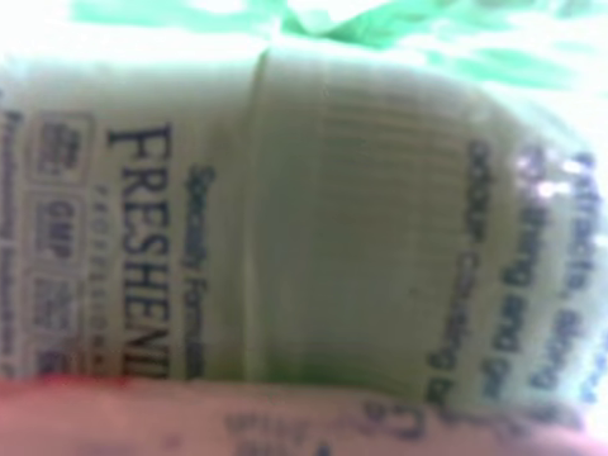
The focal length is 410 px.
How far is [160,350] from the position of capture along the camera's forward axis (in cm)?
7.2

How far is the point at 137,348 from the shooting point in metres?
0.071

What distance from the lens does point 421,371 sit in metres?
0.070

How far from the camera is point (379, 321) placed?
6.9cm

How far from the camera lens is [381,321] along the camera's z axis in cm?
6.9
